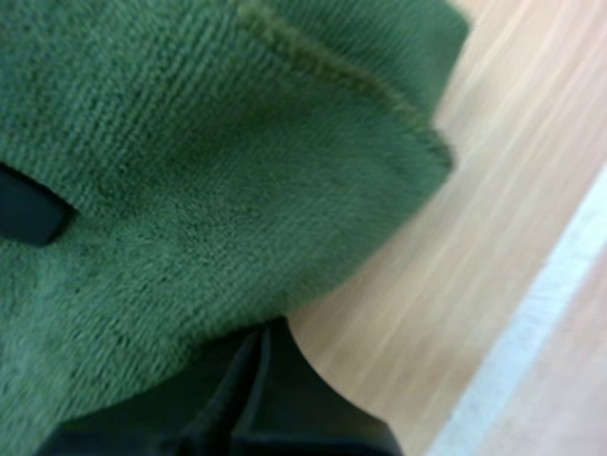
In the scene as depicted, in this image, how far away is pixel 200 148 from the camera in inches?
3.82

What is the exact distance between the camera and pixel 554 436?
0.360 ft

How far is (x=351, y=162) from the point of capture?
0.09 m

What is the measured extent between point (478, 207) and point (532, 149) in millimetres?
26

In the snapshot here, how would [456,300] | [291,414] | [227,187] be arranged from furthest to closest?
[456,300] > [227,187] > [291,414]

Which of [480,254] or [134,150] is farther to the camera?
[480,254]

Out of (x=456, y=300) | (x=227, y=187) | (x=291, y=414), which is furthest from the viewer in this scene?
(x=456, y=300)

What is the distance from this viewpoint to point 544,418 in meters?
0.11

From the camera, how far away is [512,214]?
119 mm

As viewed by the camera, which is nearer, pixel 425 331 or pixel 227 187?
pixel 227 187

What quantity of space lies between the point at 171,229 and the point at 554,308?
117mm

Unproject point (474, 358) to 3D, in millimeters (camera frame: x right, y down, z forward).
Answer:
(53, 40, 116)

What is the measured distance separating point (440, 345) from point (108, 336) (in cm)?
9.7

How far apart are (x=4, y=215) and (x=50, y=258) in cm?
1.7

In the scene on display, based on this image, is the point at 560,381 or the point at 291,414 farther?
the point at 560,381

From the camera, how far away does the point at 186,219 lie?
0.323 ft

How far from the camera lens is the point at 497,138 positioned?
0.12 metres

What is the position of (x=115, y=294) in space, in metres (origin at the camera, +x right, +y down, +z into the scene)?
(-0.050, 0.016, 0.094)

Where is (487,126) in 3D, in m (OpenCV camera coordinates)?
(0.060, -0.035, 0.123)

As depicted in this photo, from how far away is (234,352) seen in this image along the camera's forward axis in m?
0.09

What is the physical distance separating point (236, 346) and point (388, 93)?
2.87 inches

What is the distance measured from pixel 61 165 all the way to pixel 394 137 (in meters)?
0.09

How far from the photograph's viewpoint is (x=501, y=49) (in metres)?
0.12
